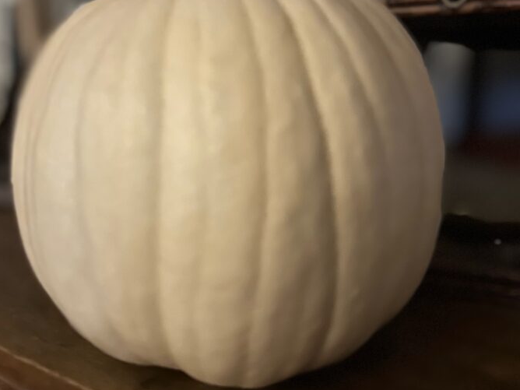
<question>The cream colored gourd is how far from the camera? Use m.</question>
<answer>0.396</answer>
